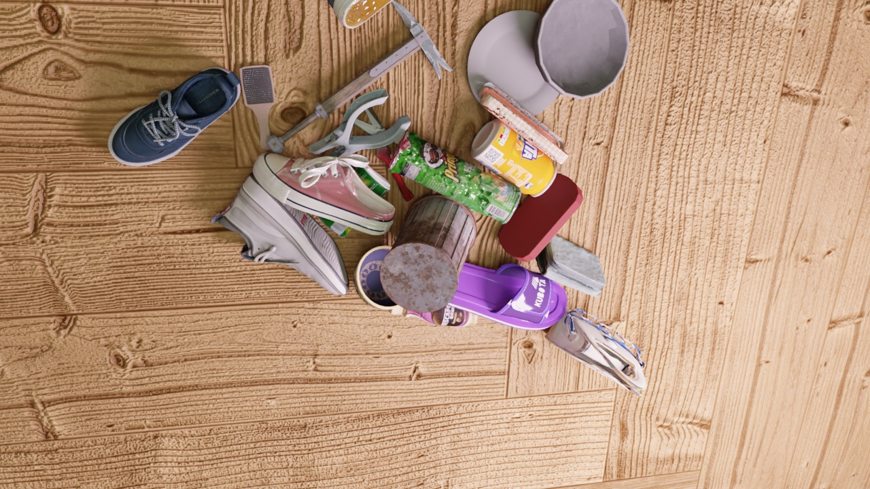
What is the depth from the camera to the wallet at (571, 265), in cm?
116.8
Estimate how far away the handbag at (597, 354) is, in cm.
118.8
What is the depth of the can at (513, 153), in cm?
108.0
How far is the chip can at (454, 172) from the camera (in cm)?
104.6
